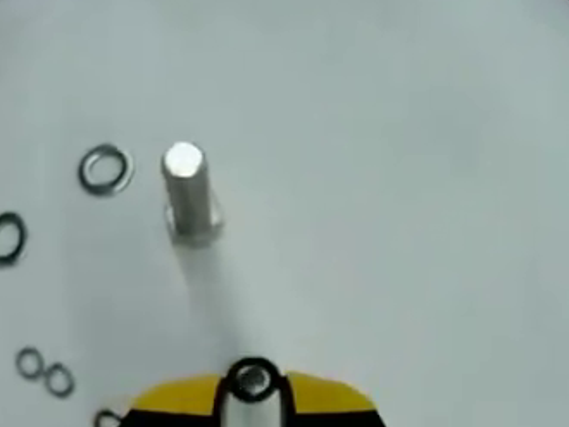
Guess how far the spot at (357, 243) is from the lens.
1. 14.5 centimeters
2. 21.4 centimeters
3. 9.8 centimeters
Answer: 2.
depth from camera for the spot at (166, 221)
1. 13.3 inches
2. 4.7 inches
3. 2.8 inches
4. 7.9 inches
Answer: 4.
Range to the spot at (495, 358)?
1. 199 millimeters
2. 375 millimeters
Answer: 1.
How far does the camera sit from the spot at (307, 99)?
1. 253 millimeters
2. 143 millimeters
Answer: 1.
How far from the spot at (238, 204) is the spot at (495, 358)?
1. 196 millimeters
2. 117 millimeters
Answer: 1.
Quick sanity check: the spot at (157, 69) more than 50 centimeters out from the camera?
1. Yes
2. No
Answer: 2.
